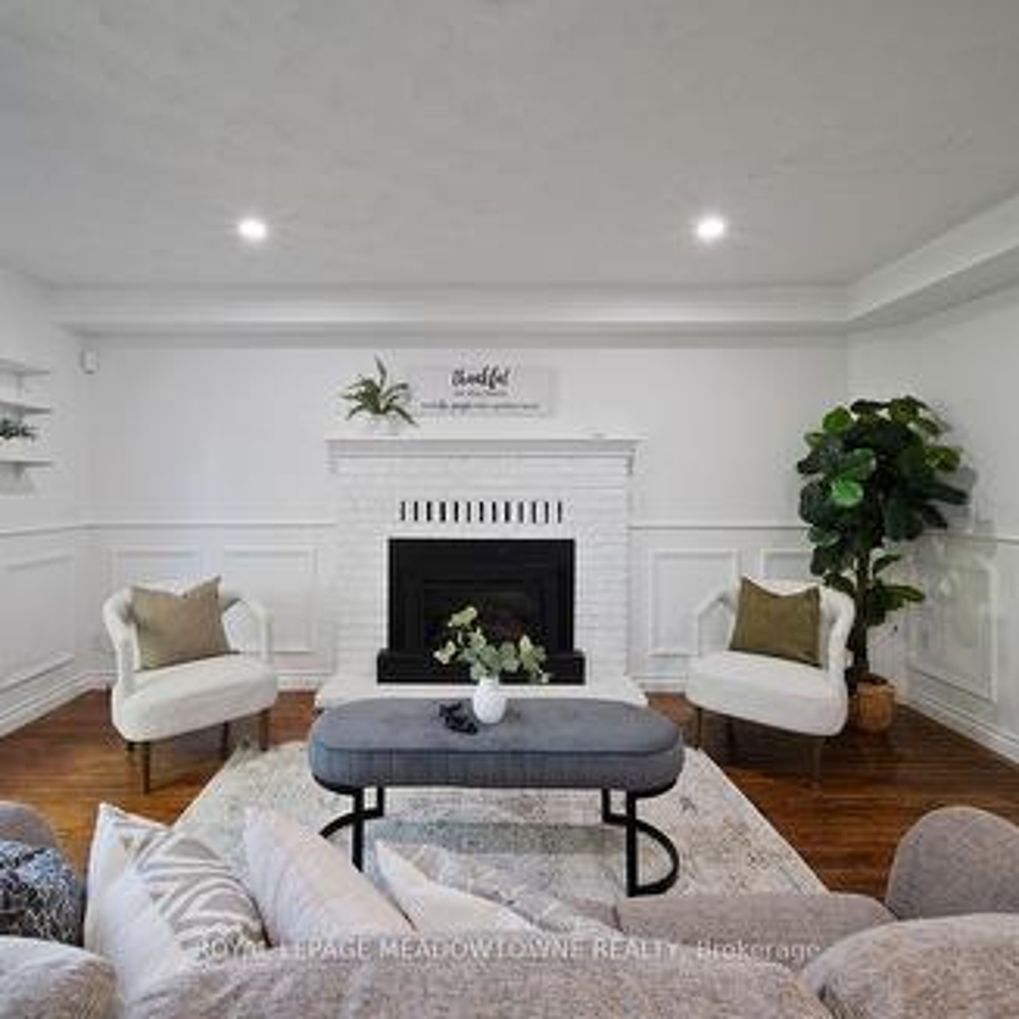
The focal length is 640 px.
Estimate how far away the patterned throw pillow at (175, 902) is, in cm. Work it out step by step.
Edge pixels: (124, 810), (124, 1000)
Physical size ~ 24.7 cm
Size in the image = 1000 - 810 = 190 px
Depth = focal length * physical size / size in the image = 640 * 24.7 / 190 = 83.2 cm
